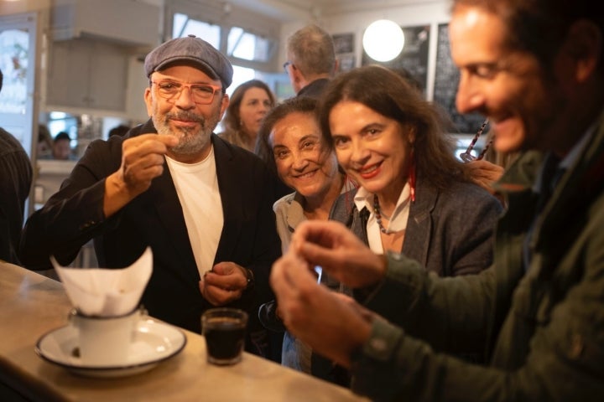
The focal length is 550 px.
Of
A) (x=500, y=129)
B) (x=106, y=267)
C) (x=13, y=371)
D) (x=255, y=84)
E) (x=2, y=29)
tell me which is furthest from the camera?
(x=2, y=29)

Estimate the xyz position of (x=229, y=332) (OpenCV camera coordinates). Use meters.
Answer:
(-0.16, 0.29, 1.19)

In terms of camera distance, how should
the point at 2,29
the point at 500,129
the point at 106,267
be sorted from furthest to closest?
the point at 2,29, the point at 106,267, the point at 500,129

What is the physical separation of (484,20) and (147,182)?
1.09 meters

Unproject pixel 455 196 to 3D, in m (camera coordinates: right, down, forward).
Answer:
(0.42, -0.01, 1.50)

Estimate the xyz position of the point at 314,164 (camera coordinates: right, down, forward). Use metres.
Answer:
(0.05, -0.15, 2.22)

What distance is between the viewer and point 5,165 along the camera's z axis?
255 centimetres

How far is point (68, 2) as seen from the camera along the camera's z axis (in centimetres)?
535

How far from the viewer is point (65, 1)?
212 inches

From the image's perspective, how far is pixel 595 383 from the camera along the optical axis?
30.2 inches

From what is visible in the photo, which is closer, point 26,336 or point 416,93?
point 26,336

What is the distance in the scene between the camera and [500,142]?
993mm

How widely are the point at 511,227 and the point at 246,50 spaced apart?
23.0 ft

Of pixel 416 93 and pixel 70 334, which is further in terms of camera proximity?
pixel 416 93

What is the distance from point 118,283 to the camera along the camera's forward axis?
1206 mm

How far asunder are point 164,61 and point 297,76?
5.14 ft

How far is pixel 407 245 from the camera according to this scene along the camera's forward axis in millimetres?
1488

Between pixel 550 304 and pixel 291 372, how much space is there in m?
0.55

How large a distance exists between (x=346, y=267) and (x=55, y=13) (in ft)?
17.8

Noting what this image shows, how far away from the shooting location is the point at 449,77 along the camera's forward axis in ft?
23.1

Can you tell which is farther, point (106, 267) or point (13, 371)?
point (106, 267)

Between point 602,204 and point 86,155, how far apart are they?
1.74 m

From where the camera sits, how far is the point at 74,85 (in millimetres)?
5758
